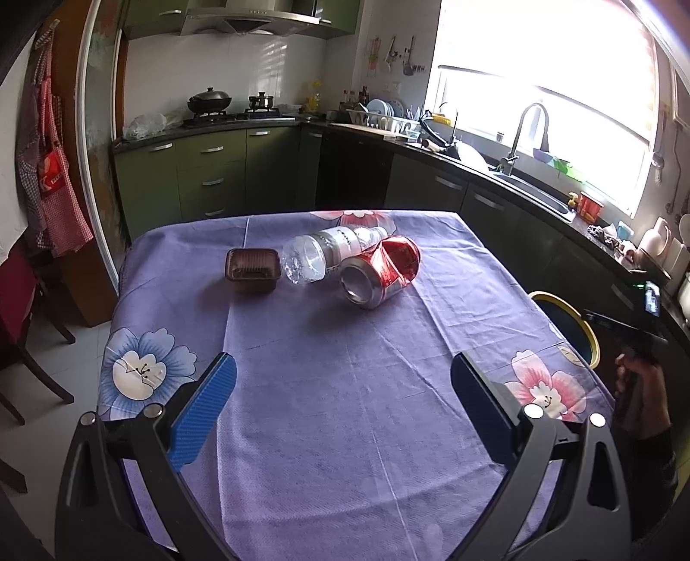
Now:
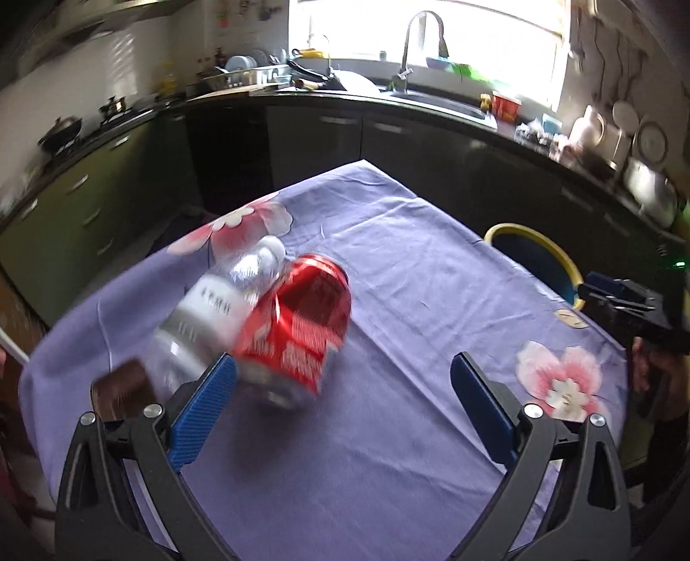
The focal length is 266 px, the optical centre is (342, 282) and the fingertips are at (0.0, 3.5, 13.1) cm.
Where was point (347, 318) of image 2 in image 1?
[411, 280]
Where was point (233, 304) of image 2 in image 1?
[352, 242]
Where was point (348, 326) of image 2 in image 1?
[410, 285]
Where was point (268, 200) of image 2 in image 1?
[383, 212]
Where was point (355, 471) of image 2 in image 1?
[383, 356]
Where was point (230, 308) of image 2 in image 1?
[350, 243]
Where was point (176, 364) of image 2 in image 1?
[303, 258]
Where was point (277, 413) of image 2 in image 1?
[349, 308]
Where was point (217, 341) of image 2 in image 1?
[337, 254]
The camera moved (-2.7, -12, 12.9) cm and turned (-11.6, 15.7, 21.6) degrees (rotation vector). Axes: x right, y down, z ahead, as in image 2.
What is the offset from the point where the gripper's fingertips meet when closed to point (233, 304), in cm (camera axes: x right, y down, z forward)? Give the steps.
In image 1: (352, 242)
Lens distortion: small
With the camera's turn undone = (352, 242) rotated by (11.6, -15.7, -21.6) degrees = (250, 196)
Shift in y = 196 - 304 = -108 px
Pixels from centre = 196 - 282 = -86 px
Depth = (focal length * move down - pixels from centre * move ahead) / shift = (266 * (-12) - (-86) * 12.9) / (-108) = (-3192 - (-1109.4)) / (-108) = -2082.6 / (-108) = 19.3 cm
Right of the camera: about -8.5 cm
Down from the camera: about 1.7 cm
Offset = (right, down, depth) - fingertips = (-8.5, 1.7, 19.3) - (0.0, 3.5, 13.1) = (-8.5, -1.8, 6.2) cm
Would the fingertips close on that exact spot? no
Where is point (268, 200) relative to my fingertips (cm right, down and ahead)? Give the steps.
In image 1: (383, 212)
Lens distortion: small
With the camera's turn undone = (383, 212) rotated by (11.6, -15.7, -21.6) degrees = (269, 153)
Shift in y = 153 - 200 = -47 px
Pixels from centre = 153 - 282 = -129 px
Depth = (focal length * move down - pixels from centre * move ahead) / shift = (266 * (-12) - (-129) * 12.9) / (-47) = (-3192 - (-1664.1)) / (-47) = -1527.9 / (-47) = 32.5 cm
Right of the camera: about -9.8 cm
Down from the camera: about -10.8 cm
Offset = (right, down, depth) - fingertips = (-9.8, -10.8, 32.5) - (0.0, 3.5, 13.1) = (-9.8, -14.3, 19.4) cm
Would the fingertips close on that exact spot? no
